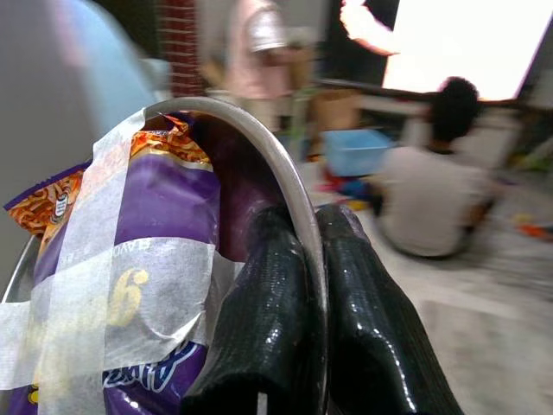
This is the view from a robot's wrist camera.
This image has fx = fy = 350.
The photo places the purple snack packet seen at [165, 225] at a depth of 10 cm.
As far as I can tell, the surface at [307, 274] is 7 cm from the camera.
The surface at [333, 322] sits 6 cm from the camera.
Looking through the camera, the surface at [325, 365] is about 6 cm away.
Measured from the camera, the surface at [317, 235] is 8 cm away.
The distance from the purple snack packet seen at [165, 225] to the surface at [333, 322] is 6 cm.
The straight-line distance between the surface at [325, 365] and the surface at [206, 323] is 4 cm.
